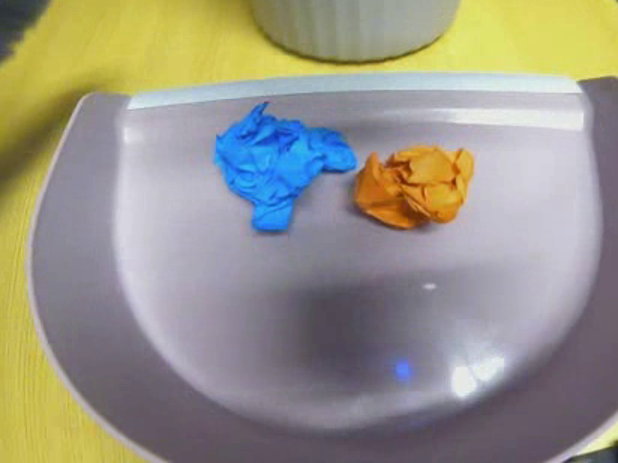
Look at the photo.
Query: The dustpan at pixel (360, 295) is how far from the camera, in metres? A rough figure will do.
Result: 0.17
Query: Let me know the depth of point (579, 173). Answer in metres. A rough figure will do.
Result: 0.17
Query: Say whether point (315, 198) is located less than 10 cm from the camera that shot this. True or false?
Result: false
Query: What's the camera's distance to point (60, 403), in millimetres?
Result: 214
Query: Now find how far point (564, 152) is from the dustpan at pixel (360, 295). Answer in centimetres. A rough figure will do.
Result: 11
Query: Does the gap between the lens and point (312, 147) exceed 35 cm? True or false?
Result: false
